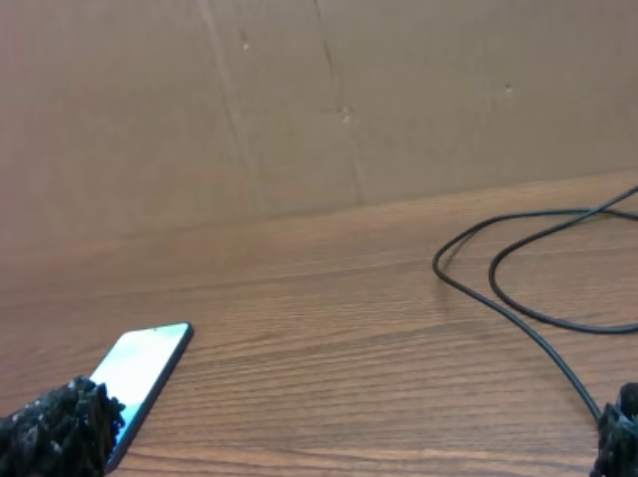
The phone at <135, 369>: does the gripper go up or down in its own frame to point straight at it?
Down.
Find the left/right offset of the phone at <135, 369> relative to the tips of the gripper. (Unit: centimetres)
Left: 19 cm.
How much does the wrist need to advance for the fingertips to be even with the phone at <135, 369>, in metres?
0.26 m.
